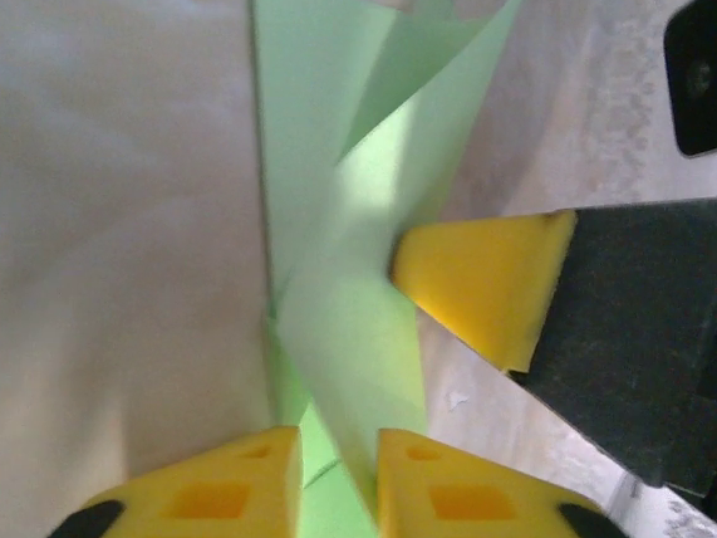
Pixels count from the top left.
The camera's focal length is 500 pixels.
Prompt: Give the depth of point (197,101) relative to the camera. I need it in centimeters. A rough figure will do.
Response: 7 cm.

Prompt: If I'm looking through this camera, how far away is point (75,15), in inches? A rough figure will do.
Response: The depth is 2 in.

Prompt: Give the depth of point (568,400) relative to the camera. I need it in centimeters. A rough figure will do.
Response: About 10 cm.

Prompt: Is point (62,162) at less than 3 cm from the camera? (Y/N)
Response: N

